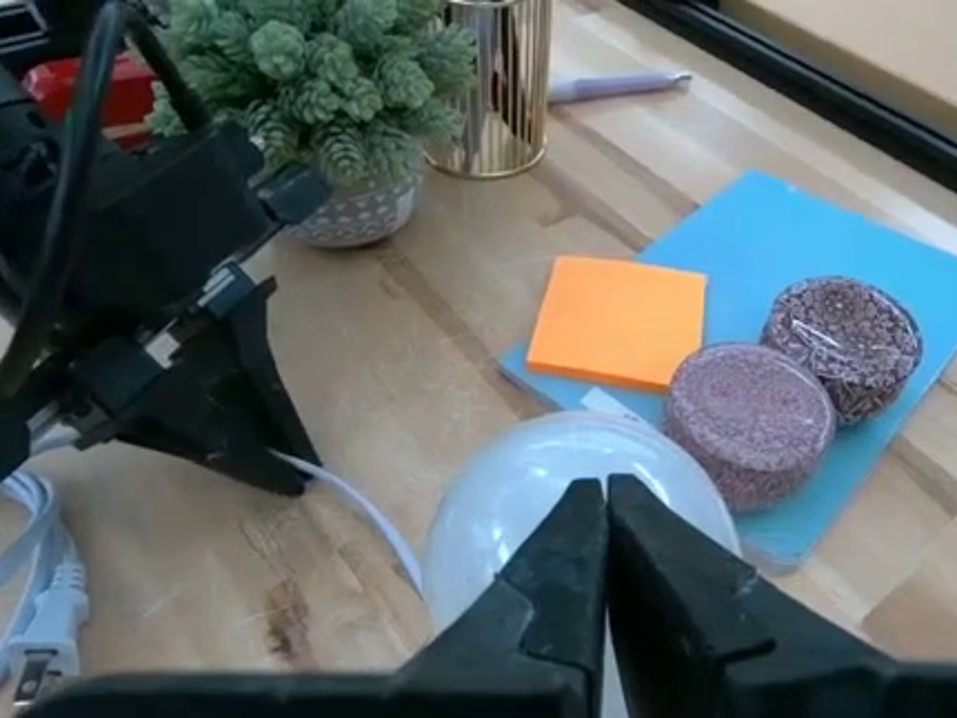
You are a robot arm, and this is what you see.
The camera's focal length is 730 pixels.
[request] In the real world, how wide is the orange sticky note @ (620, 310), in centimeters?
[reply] 7.7 centimeters
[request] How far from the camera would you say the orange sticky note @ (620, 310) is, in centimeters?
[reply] 34.4 centimeters
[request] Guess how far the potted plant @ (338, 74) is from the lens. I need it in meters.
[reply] 0.290 meters
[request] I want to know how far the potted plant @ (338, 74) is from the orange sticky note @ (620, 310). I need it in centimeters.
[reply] 15.8 centimeters
